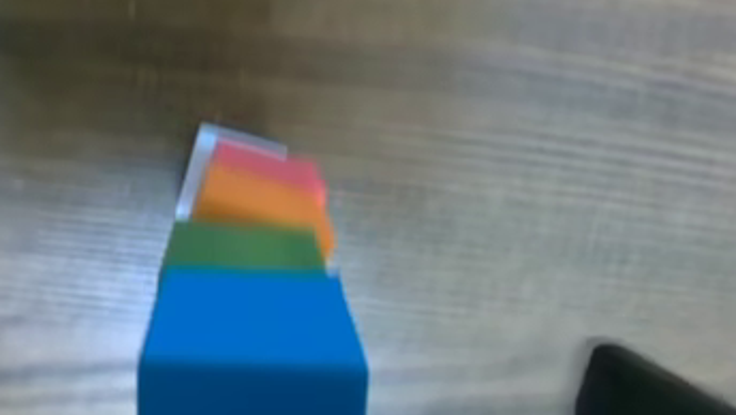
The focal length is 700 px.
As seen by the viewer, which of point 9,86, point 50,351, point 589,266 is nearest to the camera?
point 9,86

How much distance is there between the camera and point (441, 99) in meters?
0.21

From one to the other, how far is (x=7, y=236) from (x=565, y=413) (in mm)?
184

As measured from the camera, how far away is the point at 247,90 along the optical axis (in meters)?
0.20

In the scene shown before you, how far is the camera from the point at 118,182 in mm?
197

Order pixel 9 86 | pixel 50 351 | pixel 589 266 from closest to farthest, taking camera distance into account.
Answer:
pixel 9 86 → pixel 50 351 → pixel 589 266

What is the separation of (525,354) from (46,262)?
0.496ft

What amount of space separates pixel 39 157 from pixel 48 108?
15 mm

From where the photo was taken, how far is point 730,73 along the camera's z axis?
0.730 ft

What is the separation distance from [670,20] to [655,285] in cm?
8.0

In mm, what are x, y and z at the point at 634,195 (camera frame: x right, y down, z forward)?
(78, -4, 227)

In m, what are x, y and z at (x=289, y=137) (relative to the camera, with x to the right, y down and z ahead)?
(-0.023, -0.020, 0.203)

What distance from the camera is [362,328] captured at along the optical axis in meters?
0.22

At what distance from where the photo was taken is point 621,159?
223mm

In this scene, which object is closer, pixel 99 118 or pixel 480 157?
pixel 99 118

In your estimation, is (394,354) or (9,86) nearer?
(9,86)

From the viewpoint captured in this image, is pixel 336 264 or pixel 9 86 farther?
pixel 336 264

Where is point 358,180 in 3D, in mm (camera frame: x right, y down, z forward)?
(-4, -8, 210)

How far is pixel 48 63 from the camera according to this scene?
0.18 meters

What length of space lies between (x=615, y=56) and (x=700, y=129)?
0.04m

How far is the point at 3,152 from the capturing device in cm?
18.9

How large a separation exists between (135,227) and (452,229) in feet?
0.31

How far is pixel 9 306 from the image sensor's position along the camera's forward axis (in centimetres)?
20.1
